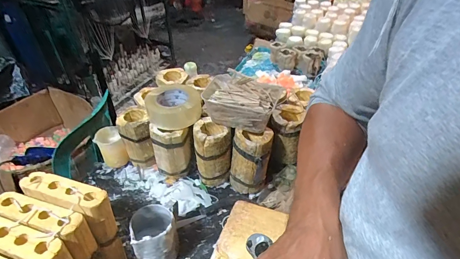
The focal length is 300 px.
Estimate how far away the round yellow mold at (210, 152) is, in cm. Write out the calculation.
Edge pixels: (209, 117), (209, 187)
Actual span ≈ 17.8 cm
Apparent span = 187 - 117 = 70 px
Distance from the camera = focal length * actual span / apparent span = 300 * 17.8 / 70 = 76.3 cm
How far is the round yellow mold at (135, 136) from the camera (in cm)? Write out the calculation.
Edge pixels: (128, 108), (147, 167)
Actual span ≈ 16.5 cm
Apparent span = sqrt((147 - 128)^2 + (167 - 108)^2) = 62 px
Distance from the camera = focal length * actual span / apparent span = 300 * 16.5 / 62 = 79.8 cm
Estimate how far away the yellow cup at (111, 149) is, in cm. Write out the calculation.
Edge pixels: (102, 128), (119, 167)
Actual span ≈ 11.8 cm
Apparent span = sqrt((119 - 102)^2 + (167 - 128)^2) = 43 px
Distance from the camera = focal length * actual span / apparent span = 300 * 11.8 / 43 = 82.3 cm
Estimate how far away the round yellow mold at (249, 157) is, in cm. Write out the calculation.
Edge pixels: (254, 133), (246, 194)
Actual span ≈ 15.2 cm
Apparent span = sqrt((254 - 246)^2 + (194 - 133)^2) = 62 px
Distance from the camera = focal length * actual span / apparent span = 300 * 15.2 / 62 = 73.5 cm
